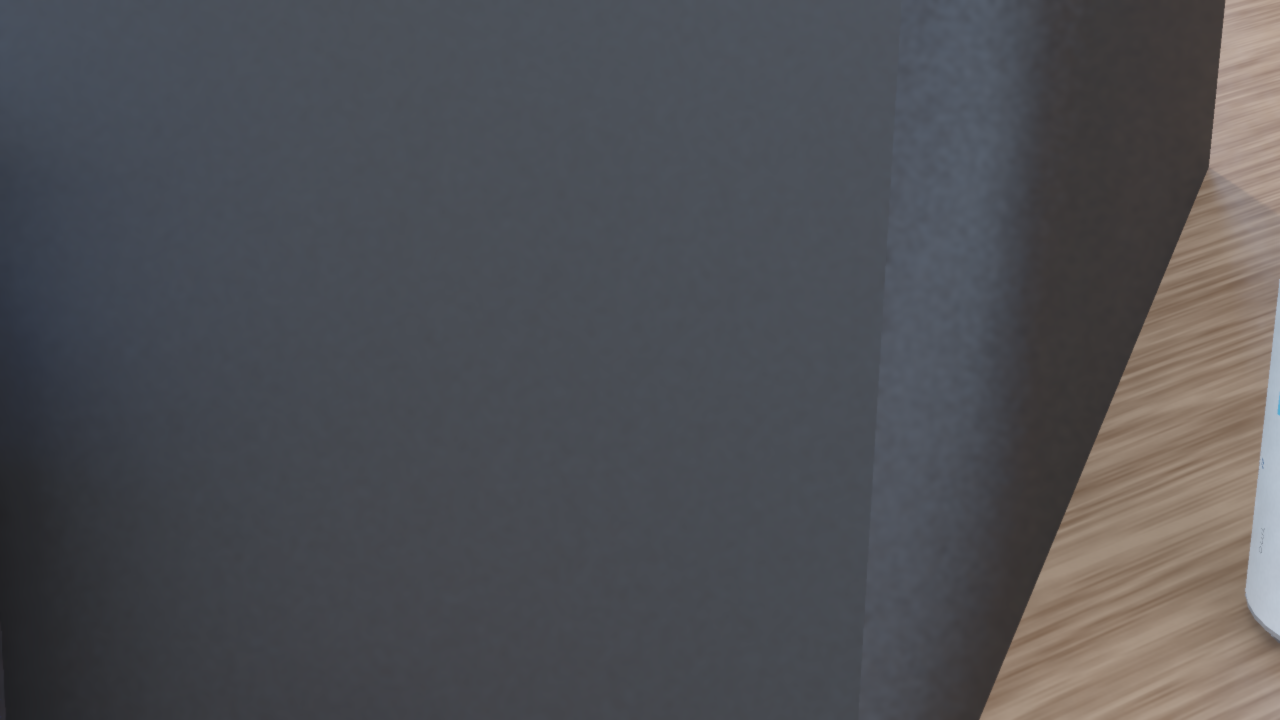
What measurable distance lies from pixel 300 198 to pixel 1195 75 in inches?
14.48

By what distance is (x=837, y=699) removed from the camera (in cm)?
47.0

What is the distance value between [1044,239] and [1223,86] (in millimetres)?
337

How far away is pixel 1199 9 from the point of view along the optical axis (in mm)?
774

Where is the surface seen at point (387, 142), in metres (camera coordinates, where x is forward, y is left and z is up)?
(0.457, 0.034, 0.029)

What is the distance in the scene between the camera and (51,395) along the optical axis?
0.49 m

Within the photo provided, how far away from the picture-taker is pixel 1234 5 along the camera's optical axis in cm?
97.1

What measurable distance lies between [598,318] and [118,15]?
0.252 ft

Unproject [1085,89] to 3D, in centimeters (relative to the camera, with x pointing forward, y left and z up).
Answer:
(60.7, -7.9, 4.8)

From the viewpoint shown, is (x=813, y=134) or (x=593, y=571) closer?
(x=813, y=134)

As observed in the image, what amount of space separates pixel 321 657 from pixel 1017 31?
143 mm

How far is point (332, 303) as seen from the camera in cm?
46.9

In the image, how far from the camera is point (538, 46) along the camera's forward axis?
0.45 metres

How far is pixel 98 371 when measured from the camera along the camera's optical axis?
19.06 inches

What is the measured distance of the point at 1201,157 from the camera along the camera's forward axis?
0.82 m

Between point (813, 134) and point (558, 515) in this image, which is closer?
point (813, 134)

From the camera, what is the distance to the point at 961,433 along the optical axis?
1.719 feet

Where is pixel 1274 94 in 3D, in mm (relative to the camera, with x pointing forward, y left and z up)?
(899, -167, 70)

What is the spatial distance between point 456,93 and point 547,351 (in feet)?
0.12
